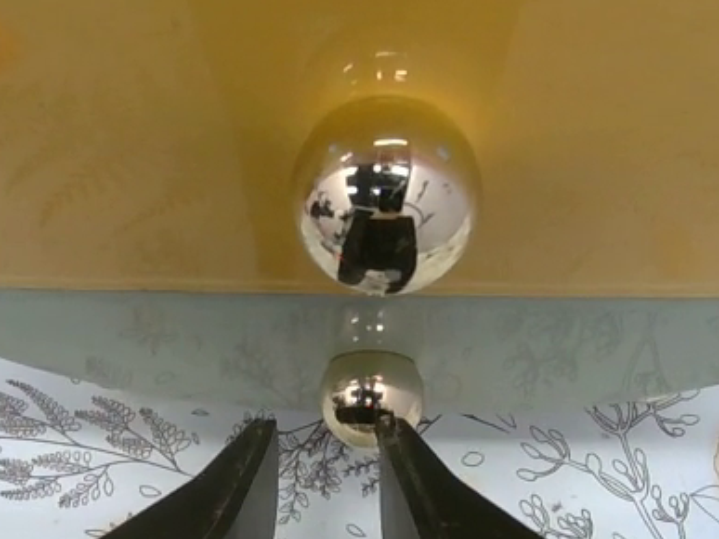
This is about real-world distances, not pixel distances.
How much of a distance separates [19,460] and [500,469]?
0.468 feet

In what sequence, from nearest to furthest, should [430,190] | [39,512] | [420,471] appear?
[430,190] < [420,471] < [39,512]

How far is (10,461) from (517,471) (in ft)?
0.49

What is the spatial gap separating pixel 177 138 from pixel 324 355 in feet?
0.20

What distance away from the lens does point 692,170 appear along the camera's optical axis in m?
0.10

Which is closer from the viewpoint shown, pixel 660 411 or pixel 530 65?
pixel 530 65

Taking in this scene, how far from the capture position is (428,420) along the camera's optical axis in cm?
21.1

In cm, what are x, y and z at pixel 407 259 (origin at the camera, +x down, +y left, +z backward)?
(-0.1, -0.6, -8.8)

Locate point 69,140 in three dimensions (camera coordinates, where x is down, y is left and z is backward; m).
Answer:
(-0.017, 0.038, -0.096)

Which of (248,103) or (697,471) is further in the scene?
(697,471)

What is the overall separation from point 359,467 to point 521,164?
13.0 cm

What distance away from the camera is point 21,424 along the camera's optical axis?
215 millimetres

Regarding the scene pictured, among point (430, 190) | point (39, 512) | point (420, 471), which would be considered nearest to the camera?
point (430, 190)

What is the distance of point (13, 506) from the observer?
8.00 inches

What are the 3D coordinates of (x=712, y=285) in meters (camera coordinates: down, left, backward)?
(0.003, -0.060, -0.125)

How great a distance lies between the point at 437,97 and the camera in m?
0.09

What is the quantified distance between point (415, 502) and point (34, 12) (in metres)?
0.07

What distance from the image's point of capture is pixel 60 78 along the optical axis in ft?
0.29

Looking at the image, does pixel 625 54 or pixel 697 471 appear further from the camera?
pixel 697 471

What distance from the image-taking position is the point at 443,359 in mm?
144

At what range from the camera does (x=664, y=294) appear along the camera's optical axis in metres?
0.13

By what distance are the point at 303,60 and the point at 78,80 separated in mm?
27

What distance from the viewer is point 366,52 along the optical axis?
0.09 meters
